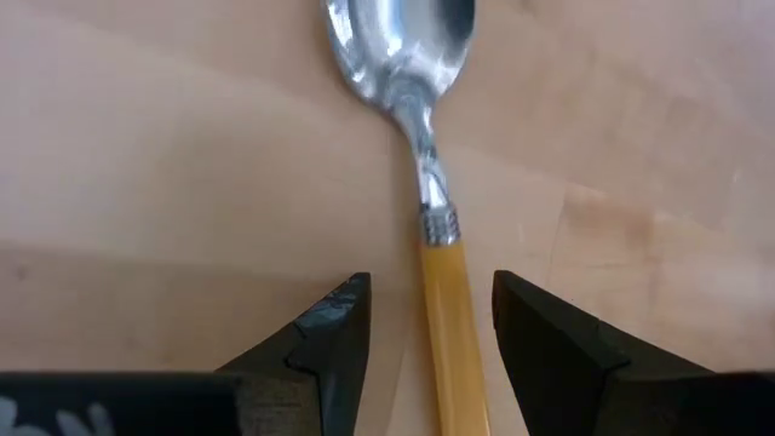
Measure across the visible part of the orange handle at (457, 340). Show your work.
True size ≈ 1.3 cm
Endpoints: (432, 344), (476, 338)
Size in pixels = √((476 - 432)² + (344 - 338)²) = 44 px
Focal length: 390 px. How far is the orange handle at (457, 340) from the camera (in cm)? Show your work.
Distance = focal length × true size / size in pixels = 390 × 1.3 / 44 = 11.5 cm
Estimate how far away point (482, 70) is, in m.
0.118
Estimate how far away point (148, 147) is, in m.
0.085
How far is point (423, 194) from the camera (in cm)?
10.6
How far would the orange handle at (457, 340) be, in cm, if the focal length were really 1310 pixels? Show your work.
Distance = focal length × true size / size in pixels = 1310 × 1.3 / 44 = 38.7 cm
